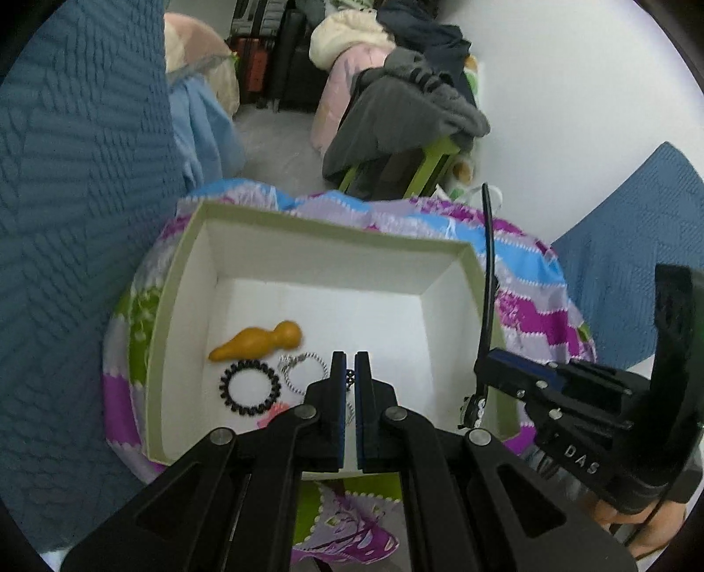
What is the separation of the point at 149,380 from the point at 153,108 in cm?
20.9

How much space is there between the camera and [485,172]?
788 mm

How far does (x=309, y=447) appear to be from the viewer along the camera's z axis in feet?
0.225

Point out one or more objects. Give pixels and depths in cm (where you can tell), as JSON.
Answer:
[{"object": "curved black headband", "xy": [489, 281], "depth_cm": 16.0}, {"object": "silver bracelet", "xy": [304, 367]}, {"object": "black beaded bracelet", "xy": [249, 387]}, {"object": "thin silver chain", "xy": [351, 410]}, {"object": "shallow white box", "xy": [185, 273], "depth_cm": 16.2}, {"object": "orange gourd-shaped charm", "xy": [260, 341], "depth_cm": 22.2}]

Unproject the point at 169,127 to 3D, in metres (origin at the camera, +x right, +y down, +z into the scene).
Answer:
(-0.172, -0.155, 0.181)

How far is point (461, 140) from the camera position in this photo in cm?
61.3

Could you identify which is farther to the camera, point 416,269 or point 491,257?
point 416,269

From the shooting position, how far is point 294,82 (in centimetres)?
106.6

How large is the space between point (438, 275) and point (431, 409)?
142mm

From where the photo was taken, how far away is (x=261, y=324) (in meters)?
0.251

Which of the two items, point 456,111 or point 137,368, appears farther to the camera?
point 456,111

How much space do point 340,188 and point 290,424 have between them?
949mm

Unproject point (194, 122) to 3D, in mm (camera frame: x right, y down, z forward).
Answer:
(-227, -246, 294)

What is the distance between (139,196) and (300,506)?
10.23 inches

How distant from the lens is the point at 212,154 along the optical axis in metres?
0.363

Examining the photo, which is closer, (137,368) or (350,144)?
(137,368)

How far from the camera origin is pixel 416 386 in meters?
0.262

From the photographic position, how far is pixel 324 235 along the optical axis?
207 millimetres
